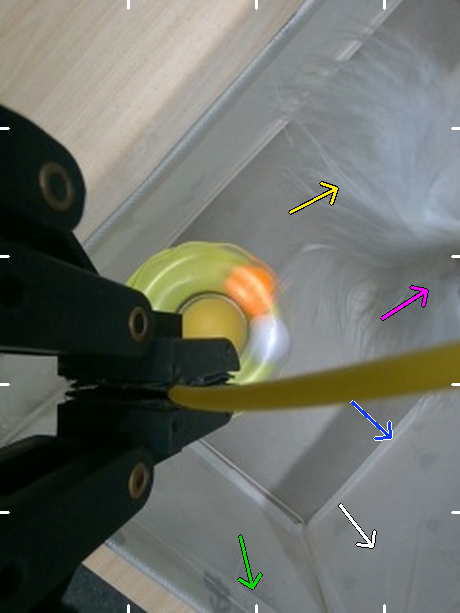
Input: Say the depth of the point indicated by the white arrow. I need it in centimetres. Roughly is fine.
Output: approx. 30 cm
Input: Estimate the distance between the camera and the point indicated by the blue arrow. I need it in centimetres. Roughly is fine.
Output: approx. 38 cm
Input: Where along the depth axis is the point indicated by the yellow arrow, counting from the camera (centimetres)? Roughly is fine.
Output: approx. 38 cm
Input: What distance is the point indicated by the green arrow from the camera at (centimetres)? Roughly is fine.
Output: approx. 23 cm
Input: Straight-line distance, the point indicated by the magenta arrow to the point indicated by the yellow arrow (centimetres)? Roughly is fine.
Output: approx. 12 cm
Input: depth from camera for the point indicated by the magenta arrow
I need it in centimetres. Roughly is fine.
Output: approx. 38 cm
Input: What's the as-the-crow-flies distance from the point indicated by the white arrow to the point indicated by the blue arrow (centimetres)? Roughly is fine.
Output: approx. 11 cm
